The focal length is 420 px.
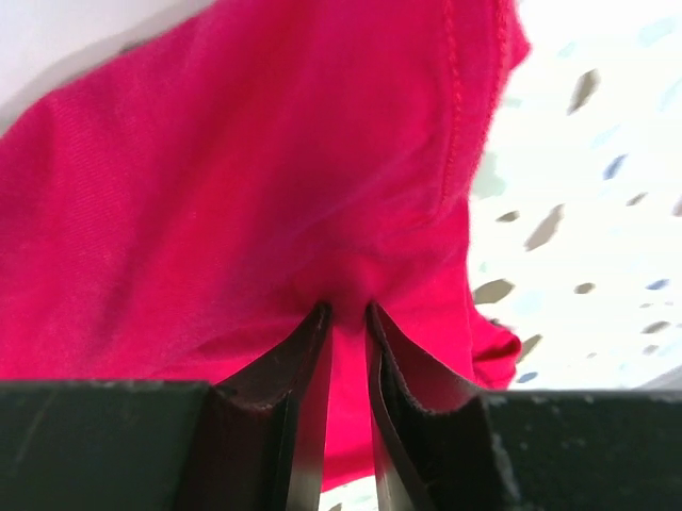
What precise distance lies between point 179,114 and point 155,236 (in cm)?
3.3

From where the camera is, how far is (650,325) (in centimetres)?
25.9

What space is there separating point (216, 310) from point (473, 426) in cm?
10.3

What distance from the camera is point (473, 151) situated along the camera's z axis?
121 mm

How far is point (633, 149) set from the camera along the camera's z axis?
0.15 m

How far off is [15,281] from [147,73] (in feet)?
0.21

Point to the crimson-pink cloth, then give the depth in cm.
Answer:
[245,180], 10.6 cm

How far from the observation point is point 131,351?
125 mm

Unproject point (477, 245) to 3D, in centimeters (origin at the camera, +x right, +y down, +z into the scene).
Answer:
(4.8, -0.6, 15.6)

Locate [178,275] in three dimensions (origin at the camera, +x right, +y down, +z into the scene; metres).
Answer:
(-0.047, 0.004, 0.114)

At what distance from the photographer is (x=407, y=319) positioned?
0.16m

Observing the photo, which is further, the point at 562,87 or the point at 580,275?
the point at 580,275

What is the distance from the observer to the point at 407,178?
0.392 ft

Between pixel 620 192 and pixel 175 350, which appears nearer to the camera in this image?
pixel 175 350

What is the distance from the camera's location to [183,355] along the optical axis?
0.14 meters

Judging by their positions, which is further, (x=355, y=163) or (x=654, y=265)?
(x=654, y=265)

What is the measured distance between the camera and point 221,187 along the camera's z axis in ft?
0.34

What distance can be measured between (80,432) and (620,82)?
155 millimetres
